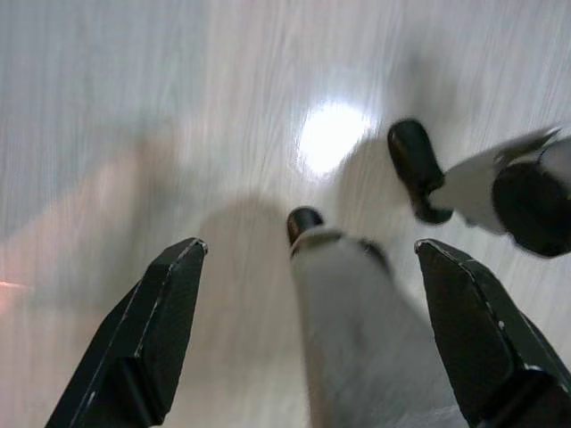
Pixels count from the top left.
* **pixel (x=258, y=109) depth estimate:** 0.56 meters
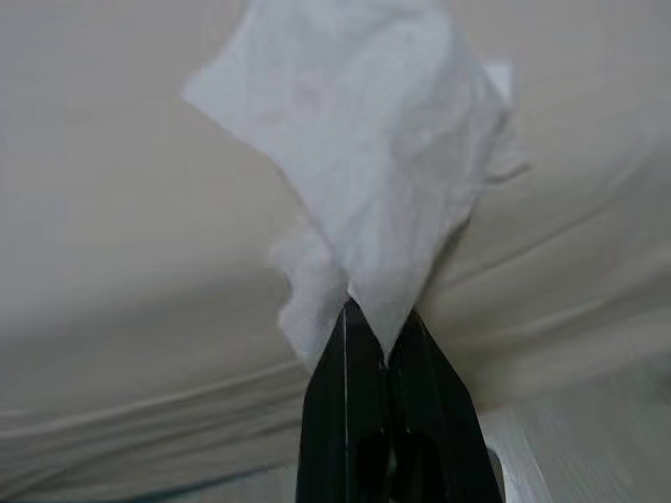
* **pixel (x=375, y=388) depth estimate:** 0.07 meters
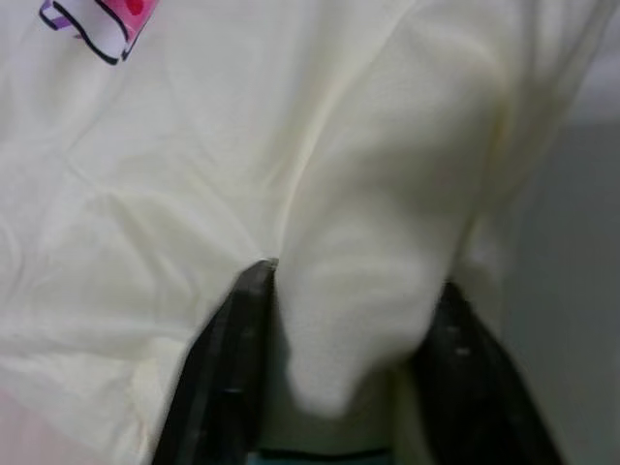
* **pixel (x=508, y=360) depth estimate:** 0.07 meters
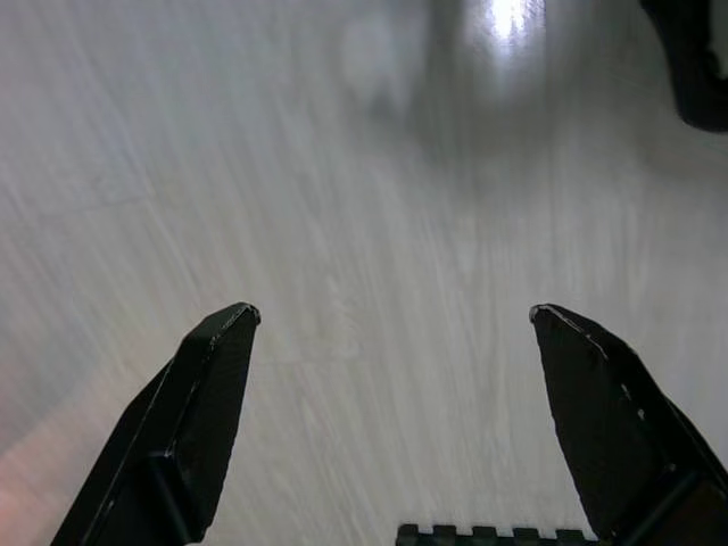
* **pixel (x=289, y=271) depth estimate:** 0.48 meters
